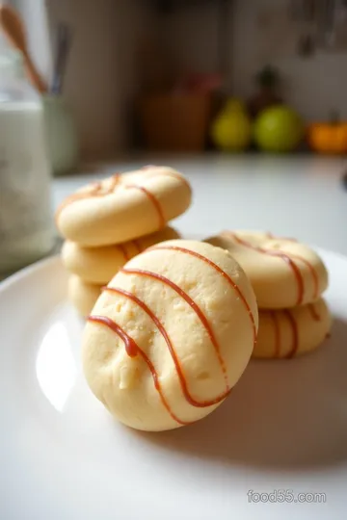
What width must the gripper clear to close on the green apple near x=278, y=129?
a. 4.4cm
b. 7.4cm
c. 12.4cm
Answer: b. 7.4cm
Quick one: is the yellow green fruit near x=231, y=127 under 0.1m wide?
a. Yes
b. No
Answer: a. Yes
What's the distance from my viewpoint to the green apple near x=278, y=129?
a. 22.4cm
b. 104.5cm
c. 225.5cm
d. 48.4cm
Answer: b. 104.5cm
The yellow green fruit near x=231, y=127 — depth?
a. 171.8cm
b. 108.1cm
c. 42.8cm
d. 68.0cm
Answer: b. 108.1cm
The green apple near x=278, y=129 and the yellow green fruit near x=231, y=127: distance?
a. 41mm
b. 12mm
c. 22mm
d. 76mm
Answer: d. 76mm
